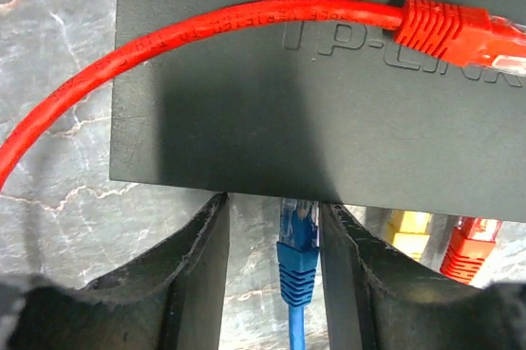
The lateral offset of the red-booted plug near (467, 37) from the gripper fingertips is 51 millimetres to the right.
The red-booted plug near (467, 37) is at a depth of 106 millimetres.
